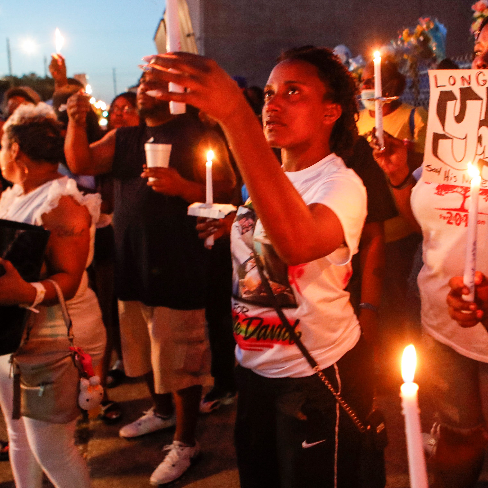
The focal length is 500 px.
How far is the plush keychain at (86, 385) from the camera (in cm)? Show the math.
Opposite edges: (77, 346), (87, 410)
True span ~ 31.4 cm
Span in pixels = sqrt((87 - 77)**2 + (410 - 346)**2) = 65 px
Distance from the camera = focal length * true span / span in pixels = 500 * 31.4 / 65 = 241.5 cm
